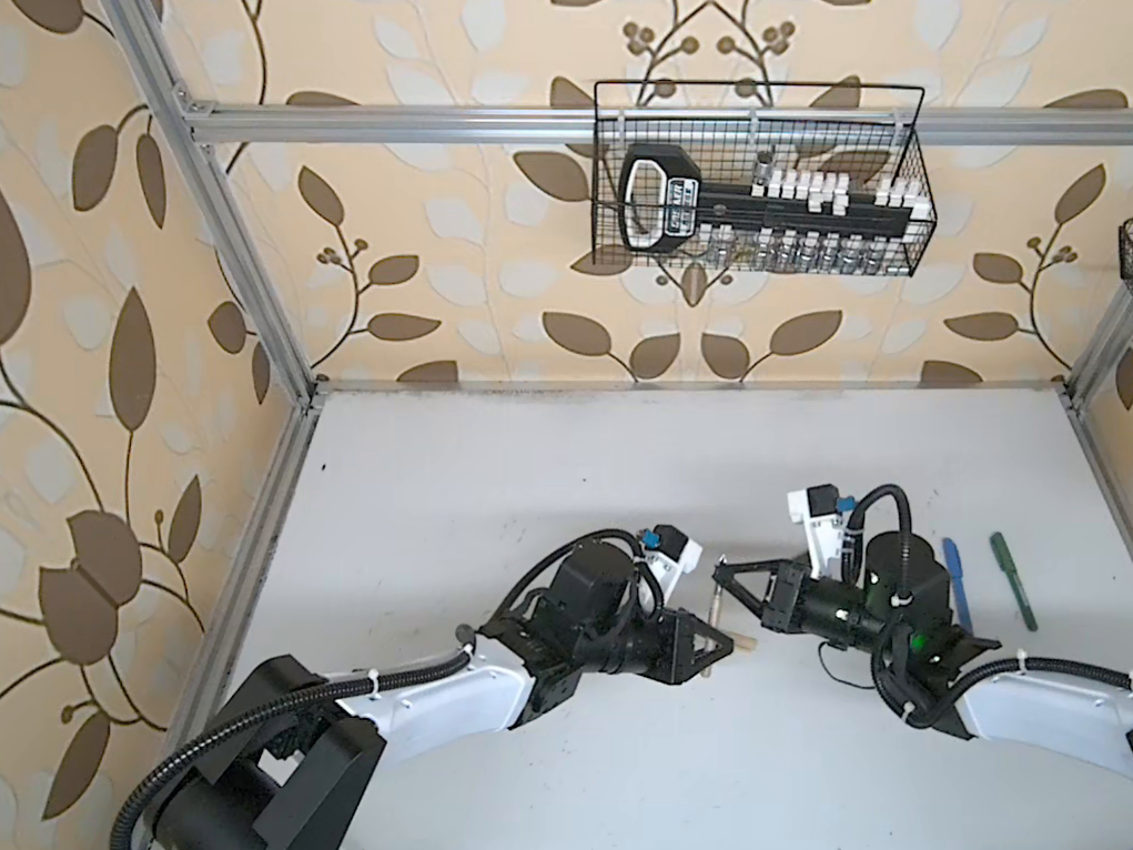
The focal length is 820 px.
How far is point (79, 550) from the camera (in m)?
0.790
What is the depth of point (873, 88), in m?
0.924
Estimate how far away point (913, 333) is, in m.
1.187
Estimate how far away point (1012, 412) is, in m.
1.190
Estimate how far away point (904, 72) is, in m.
0.898
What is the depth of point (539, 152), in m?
0.976
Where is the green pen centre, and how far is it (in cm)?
(998, 542), 104.6 cm
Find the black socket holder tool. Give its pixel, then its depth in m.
(663, 202), 0.850 m
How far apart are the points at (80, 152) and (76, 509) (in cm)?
34.7
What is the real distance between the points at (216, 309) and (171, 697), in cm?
48.6
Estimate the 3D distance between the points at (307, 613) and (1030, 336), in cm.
105.8
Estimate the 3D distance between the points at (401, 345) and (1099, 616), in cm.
100.3
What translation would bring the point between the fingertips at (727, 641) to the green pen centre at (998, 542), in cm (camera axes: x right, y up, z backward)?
36.9, 8.4, -20.9
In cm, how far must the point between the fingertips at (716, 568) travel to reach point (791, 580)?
10.9
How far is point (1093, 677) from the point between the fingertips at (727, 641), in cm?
36.3
